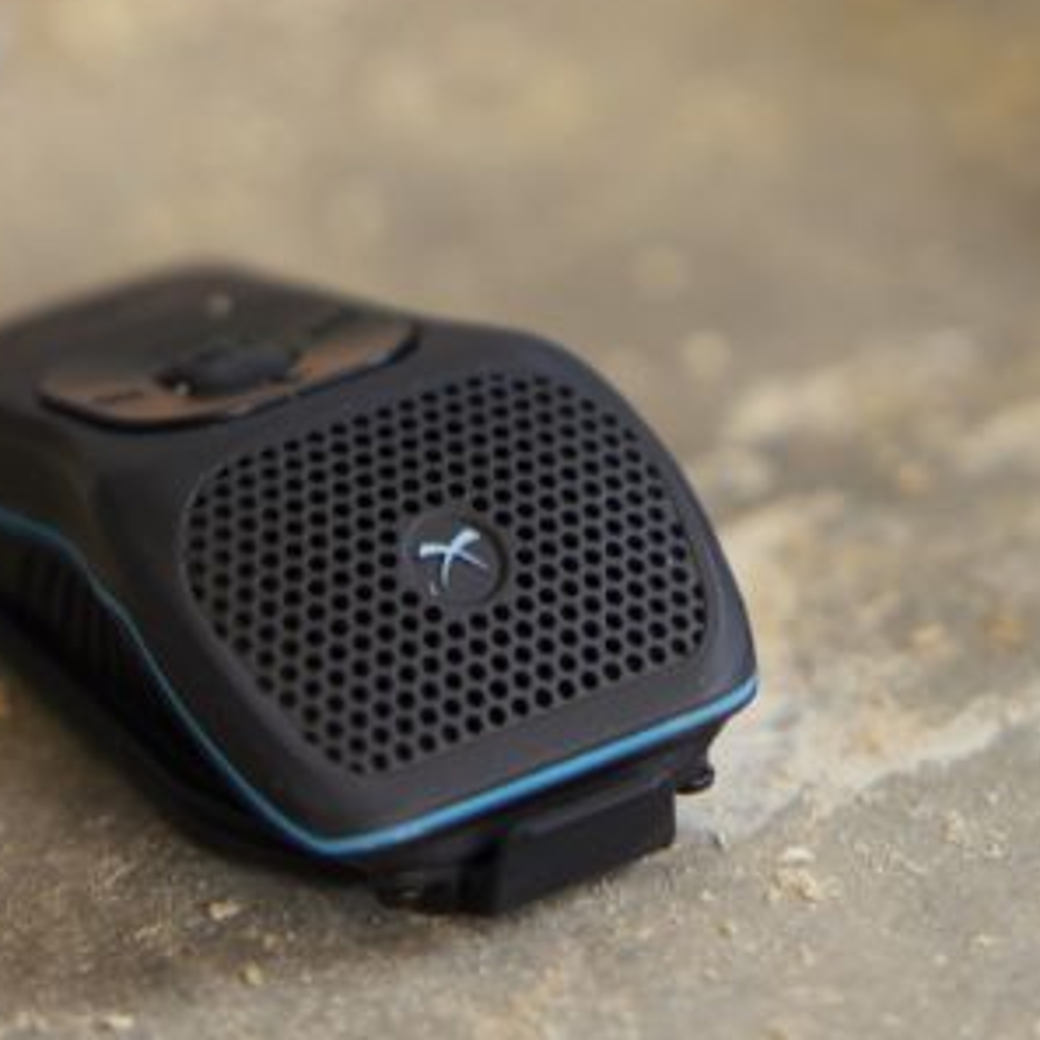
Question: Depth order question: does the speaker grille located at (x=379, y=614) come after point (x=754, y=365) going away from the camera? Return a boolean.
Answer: False

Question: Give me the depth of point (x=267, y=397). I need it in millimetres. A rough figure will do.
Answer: Approximately 446 millimetres

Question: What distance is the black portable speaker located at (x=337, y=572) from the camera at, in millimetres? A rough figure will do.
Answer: Approximately 431 millimetres

